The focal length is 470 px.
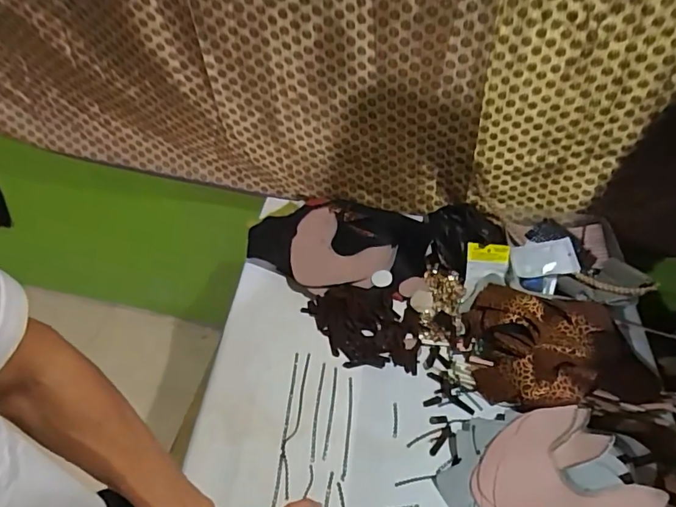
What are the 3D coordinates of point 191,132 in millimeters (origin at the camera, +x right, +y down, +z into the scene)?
(-310, -256, 999)

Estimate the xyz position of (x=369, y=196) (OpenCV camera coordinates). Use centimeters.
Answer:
(6.6, -12.2, 100.7)

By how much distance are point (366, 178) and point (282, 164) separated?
0.177 meters

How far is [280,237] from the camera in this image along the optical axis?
2.824ft

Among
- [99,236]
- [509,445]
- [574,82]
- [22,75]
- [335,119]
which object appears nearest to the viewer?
[509,445]

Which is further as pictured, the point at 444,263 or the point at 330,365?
the point at 444,263

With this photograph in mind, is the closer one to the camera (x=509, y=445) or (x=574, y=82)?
(x=509, y=445)

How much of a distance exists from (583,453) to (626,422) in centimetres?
9.6

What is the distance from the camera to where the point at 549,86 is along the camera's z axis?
2.410 ft

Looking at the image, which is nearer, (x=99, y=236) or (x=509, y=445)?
(x=509, y=445)

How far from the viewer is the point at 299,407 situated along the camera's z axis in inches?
27.07

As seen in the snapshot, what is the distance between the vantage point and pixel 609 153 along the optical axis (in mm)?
811

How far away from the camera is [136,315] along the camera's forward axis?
5.496 feet

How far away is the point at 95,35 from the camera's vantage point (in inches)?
34.05

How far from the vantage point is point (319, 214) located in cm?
88.8

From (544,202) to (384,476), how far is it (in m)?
0.595

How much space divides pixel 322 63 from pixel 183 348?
48.32 inches

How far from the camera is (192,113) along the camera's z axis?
0.936 m

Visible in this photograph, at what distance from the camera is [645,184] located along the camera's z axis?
858 millimetres

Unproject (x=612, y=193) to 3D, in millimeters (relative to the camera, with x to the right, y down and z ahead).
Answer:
(517, -113, 888)

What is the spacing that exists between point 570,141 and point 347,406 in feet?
1.889

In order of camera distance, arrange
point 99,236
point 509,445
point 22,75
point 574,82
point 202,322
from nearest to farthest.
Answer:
point 509,445, point 574,82, point 22,75, point 99,236, point 202,322

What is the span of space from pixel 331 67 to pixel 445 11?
20.9 centimetres
